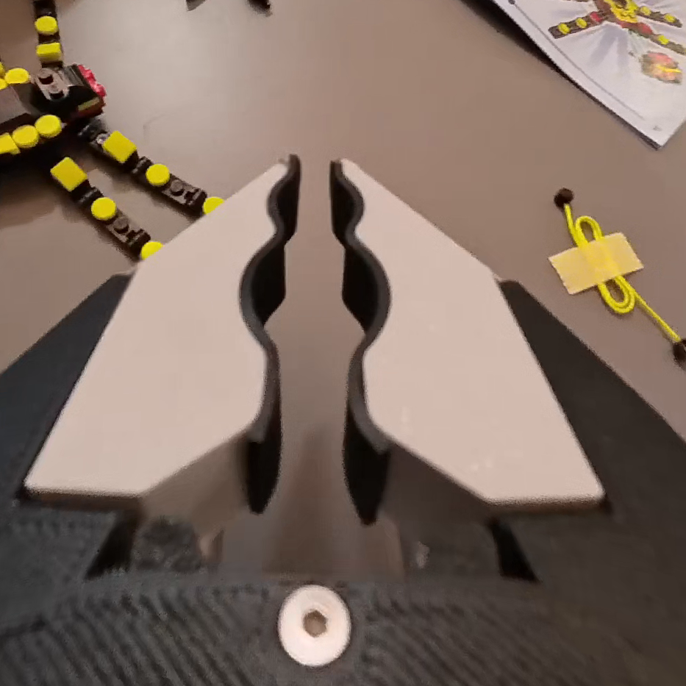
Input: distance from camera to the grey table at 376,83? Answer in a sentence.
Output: The grey table at 376,83 is at a depth of 23.3 cm.
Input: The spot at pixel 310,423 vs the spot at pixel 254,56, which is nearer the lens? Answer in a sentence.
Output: In this photo, of the spot at pixel 310,423 and the spot at pixel 254,56, the one closer to the camera is the spot at pixel 310,423.
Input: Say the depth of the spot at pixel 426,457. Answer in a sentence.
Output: From the viewpoint of this photo, the spot at pixel 426,457 is 7.3 cm away.
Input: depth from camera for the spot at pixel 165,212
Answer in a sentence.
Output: The picture puts the spot at pixel 165,212 at a depth of 20.4 cm.
